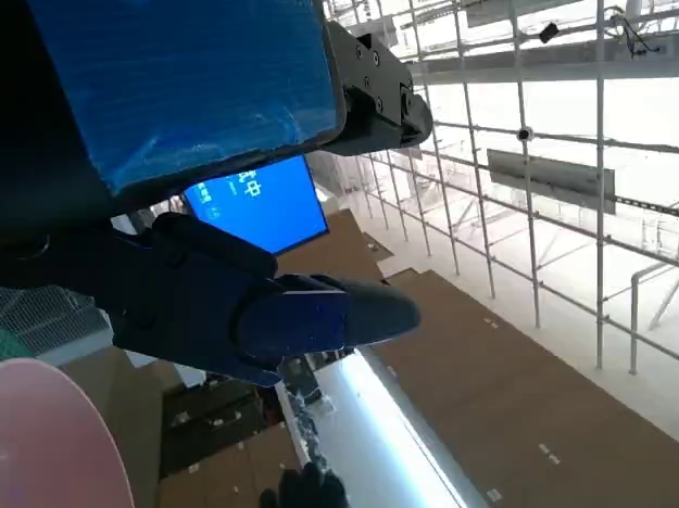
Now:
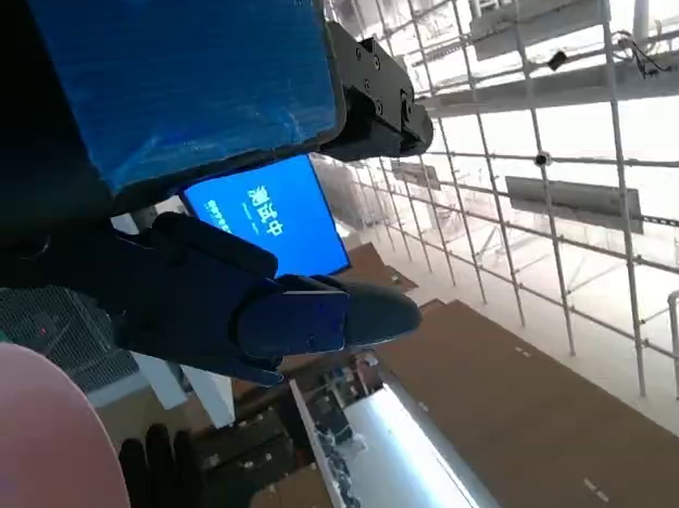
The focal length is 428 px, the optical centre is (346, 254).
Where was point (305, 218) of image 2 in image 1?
[285, 181]
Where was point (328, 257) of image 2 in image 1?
[306, 223]
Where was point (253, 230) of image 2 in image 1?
[230, 190]
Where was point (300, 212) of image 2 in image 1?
[279, 174]
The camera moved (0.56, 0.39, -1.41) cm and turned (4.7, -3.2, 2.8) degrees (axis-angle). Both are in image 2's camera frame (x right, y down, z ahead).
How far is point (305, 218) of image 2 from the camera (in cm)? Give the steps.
Same point in image 1: (285, 181)
Lens distortion: small
Without the rotation = (285, 181) rotated by (-4.7, 3.2, -2.8) degrees = (307, 219)
Shift in x = 307 - 305 = 2 px, too small to triangulate
Depth by eye ~ 128.6 cm
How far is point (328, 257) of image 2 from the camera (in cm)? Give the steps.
Same point in image 1: (306, 223)
Lens distortion: small
Without the rotation = (306, 223) rotated by (-4.7, 3.2, -2.8) degrees = (329, 260)
Shift in y = 260 - 257 = 3 px, too small to triangulate
Depth by eye ~ 136.1 cm
